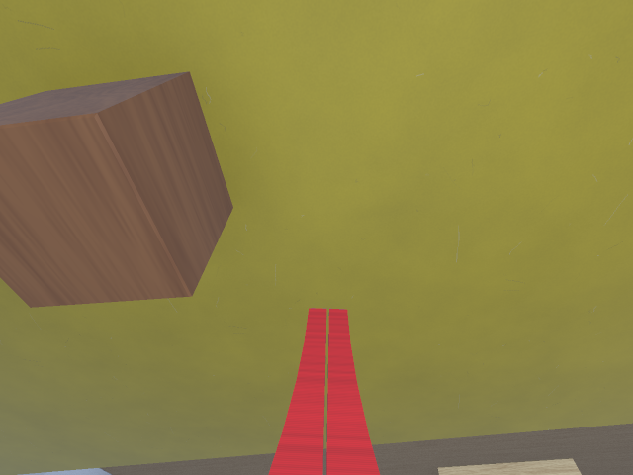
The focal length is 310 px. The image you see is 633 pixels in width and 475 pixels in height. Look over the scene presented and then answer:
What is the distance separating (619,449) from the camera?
1.75 metres

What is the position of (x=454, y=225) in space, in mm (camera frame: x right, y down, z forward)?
(66, -6, 148)

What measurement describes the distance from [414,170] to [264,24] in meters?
0.08

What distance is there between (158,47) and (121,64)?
16 millimetres

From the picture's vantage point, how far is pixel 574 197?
0.14 m

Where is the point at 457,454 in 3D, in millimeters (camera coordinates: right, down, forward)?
(844, 1300, 1839)

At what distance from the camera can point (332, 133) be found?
4.84 inches

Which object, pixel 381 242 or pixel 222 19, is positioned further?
pixel 381 242

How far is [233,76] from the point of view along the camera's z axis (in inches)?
4.40

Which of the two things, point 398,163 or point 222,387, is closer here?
point 398,163

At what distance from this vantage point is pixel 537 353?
0.682 feet

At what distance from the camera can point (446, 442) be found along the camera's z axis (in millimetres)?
1742

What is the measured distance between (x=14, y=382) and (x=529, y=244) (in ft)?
1.24

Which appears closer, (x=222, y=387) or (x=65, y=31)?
(x=65, y=31)

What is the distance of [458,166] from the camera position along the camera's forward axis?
0.13 meters

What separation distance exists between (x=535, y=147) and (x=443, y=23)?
2.48 inches

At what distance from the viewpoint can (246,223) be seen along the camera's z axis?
0.15m
